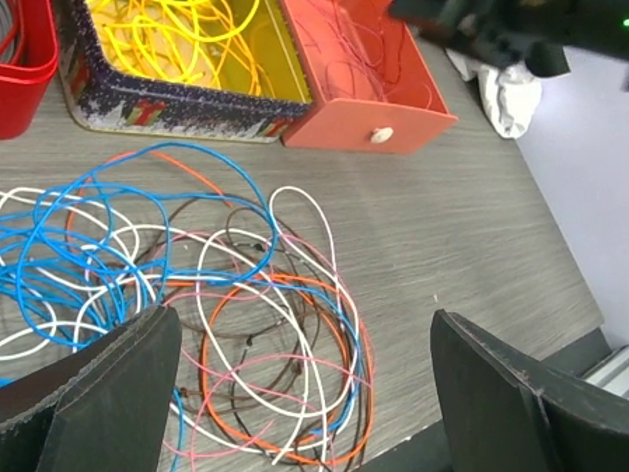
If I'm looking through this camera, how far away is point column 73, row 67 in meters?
0.335
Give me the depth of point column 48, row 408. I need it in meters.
0.078
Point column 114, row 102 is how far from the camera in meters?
0.332
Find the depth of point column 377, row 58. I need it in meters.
0.609
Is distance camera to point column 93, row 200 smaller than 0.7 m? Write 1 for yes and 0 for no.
1
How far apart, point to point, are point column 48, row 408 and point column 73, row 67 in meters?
0.306
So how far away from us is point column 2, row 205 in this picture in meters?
0.293
